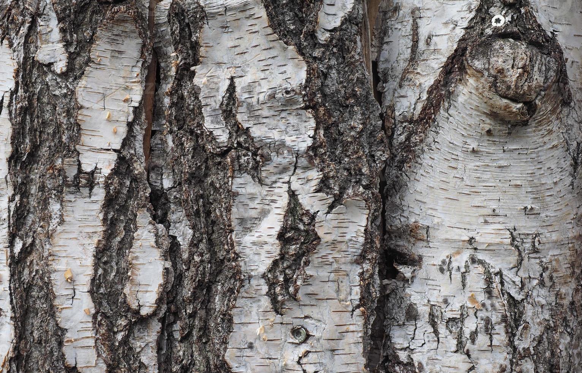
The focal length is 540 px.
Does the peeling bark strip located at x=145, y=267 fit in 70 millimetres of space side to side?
Yep.
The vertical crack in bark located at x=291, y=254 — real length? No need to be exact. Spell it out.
One hundred fifteen millimetres.
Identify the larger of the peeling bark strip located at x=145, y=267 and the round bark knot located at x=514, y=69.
The peeling bark strip.
